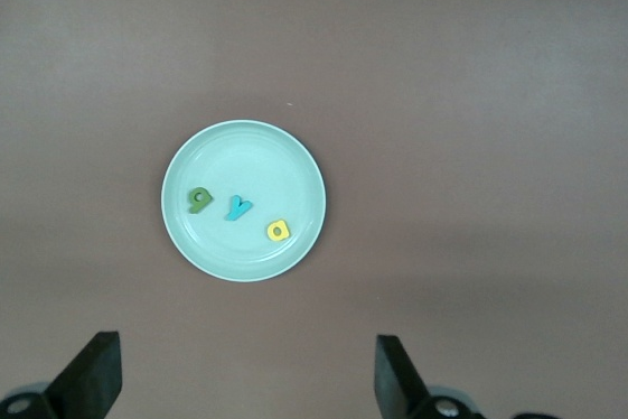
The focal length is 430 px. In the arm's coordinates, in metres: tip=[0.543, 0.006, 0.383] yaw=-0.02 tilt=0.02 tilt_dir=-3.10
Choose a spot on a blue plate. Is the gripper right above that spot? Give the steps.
Blue plate: pixel (259, 226)
Going straight down, the gripper lands at: (275, 198)
Gap right in the picture ~ -0.020 m
Gap up in the picture ~ -0.035 m
Picture right, in the arm's axes = (cos(yaw), sin(yaw)) = (cos(-0.02), sin(-0.02)) = (1.000, -0.020)
Picture up, in the arm's axes = (-sin(yaw), cos(yaw)) = (0.020, 1.000)
Move = gap right * picture right + gap up * picture up = -0.020 * (1.000, -0.020) + (-0.035) * (0.020, 1.000) = (-0.021, -0.035) m
New position = tip + move = (0.543, 0.006) + (-0.021, -0.035) = (0.522, -0.029) m
Length of the move = sqrt((-0.021)**2 + (-0.035)**2) = 0.041 m
Lined up (within 0.02 m)? 0.041 >= 0.02, so no
